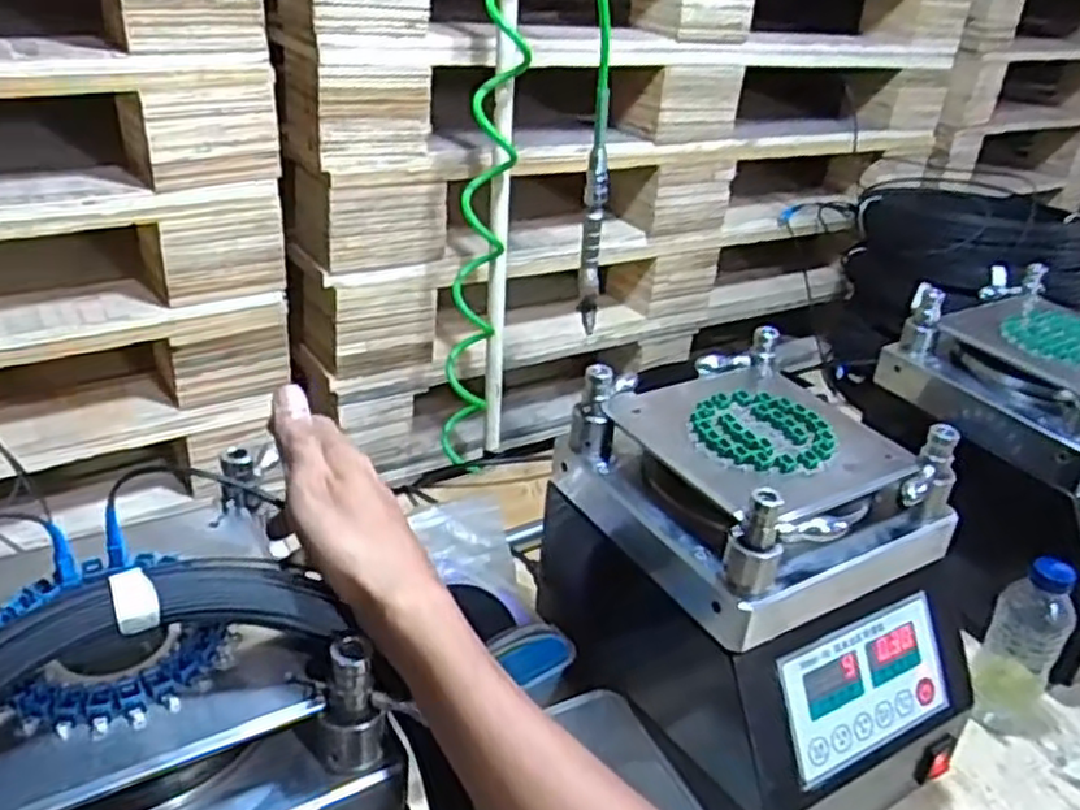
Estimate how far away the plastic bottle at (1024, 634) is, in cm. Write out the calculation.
Edge pixels: (1050, 557), (997, 734)
Actual span ≈ 15.6 cm
Apparent span = √((1050 - 997)² + (734 - 557)²) = 185 px
Focal length ≈ 890 px
Distance from the camera = focal length · actual span / apparent span = 890 · 15.6 / 185 = 75.0 cm
